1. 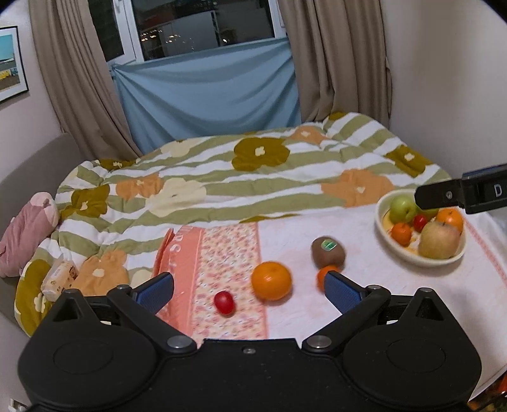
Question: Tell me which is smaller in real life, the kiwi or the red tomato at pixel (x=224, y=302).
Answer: The red tomato.

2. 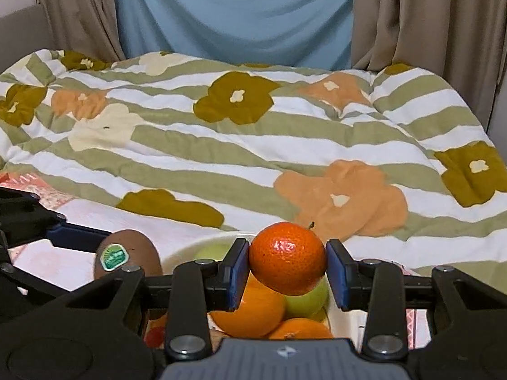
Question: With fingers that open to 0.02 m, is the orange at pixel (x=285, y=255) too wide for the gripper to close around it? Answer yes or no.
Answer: Yes.

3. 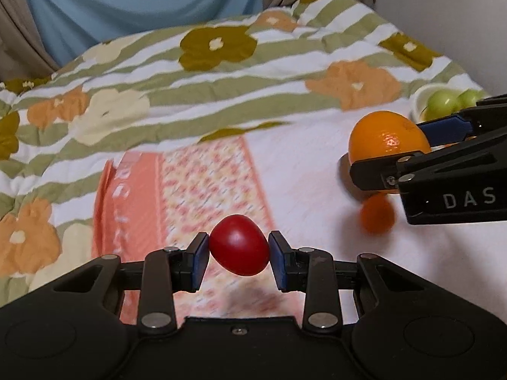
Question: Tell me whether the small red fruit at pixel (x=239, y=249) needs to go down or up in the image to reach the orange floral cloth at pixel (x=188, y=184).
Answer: Up.

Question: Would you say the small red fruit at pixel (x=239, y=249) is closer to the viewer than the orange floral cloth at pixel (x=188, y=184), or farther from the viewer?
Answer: Closer.

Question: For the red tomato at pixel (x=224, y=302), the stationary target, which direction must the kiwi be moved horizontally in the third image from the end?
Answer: Left.

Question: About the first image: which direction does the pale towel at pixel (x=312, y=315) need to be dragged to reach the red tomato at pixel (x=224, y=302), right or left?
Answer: Left.

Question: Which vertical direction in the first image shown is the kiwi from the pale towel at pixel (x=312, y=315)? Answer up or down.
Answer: Up.

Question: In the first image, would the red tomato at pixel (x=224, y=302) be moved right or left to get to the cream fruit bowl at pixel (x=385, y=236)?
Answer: Right.

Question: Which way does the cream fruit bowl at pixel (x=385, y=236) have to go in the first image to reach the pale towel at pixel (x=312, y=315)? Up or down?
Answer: Down.

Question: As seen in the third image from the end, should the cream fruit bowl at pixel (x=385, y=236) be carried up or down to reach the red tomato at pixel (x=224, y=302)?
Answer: Down.

